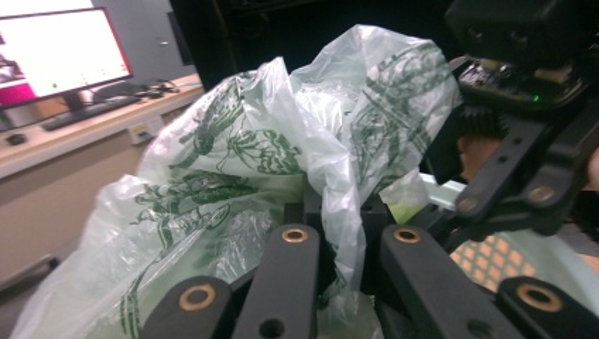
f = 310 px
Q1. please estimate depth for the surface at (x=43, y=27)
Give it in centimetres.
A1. 137.1 centimetres.

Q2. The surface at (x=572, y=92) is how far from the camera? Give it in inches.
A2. Looks like 5.0 inches.

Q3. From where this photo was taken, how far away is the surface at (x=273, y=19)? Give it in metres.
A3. Maybe 1.382 metres.

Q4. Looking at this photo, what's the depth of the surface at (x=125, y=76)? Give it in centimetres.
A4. Estimated at 166.9 centimetres.

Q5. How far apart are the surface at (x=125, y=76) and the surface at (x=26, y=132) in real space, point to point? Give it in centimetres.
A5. I'd say 53.1 centimetres.

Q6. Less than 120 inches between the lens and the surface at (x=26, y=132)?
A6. yes

